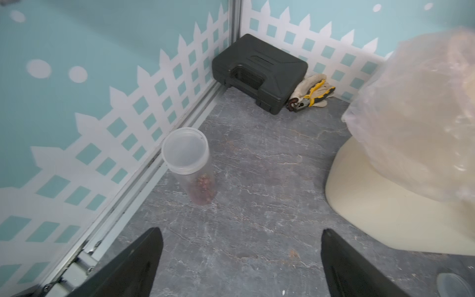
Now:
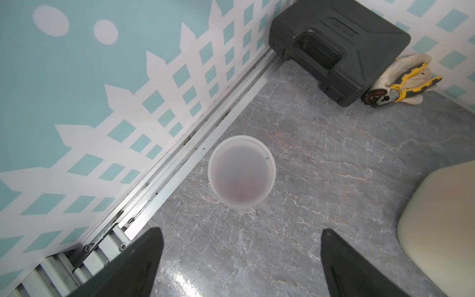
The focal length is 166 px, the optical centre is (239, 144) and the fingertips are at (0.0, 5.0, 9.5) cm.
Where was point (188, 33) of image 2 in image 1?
[143, 73]
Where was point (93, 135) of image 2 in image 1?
[63, 157]
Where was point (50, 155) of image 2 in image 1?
[22, 176]
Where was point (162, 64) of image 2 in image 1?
[123, 96]
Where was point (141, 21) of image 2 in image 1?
[105, 66]
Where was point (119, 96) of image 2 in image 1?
[87, 122]
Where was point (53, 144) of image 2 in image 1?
[26, 165]
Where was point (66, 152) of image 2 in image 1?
[37, 172]
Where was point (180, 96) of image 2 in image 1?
[141, 122]
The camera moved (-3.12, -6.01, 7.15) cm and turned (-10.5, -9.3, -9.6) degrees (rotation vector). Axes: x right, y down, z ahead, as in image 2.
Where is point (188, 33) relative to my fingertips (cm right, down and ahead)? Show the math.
Match in image 1: (143, 73)
Lens distortion: small
With the camera's turn undone = (143, 73) rotated by (10.5, 9.3, 9.6) degrees = (184, 27)
Parallax in y = 27 - 33 = -6 px, too small to triangulate
Estimated depth ≈ 23.5 cm
Right of the camera ≈ -7.3 cm
Down from the camera ≈ -14.7 cm
From the fingertips = (right, down, depth) - fingertips = (-7.3, -14.7, 23.5) - (0.0, 5.0, 9.5) = (-7.3, -19.7, 14.0) cm
Is that point where the fingertips would close? no
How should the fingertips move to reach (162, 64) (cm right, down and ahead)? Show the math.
Match in image 1: (123, 96)
Lens distortion: small
With the camera's turn undone = (123, 96) rotated by (10.5, 9.3, 9.6) degrees = (164, 50)
Parallax in y = 50 - 64 = -14 px
Pixels from centre = 50 - 144 = -94 px
Depth = (focal length × move down - pixels from centre × move ahead) / parallax = (166 × (-6.01) - (-94) × 7.15) / (-14) = (-997.66 - (-672.1)) / (-14) = -325.56 / (-14) = 23.3 cm
Right of the camera ≈ -11.0 cm
Down from the camera ≈ -10.4 cm
From the fingertips = (right, down, depth) - fingertips = (-11.0, -10.4, 23.3) - (0.0, 5.0, 9.5) = (-11.0, -15.4, 13.8) cm
Is that point where the fingertips would close? no
